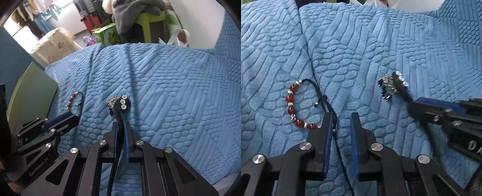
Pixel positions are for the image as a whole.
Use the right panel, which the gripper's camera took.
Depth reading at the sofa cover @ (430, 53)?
I'd estimate 25.6 centimeters.
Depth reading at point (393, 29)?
I'd estimate 25.1 centimeters.
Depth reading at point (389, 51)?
I'd estimate 21.8 centimeters.
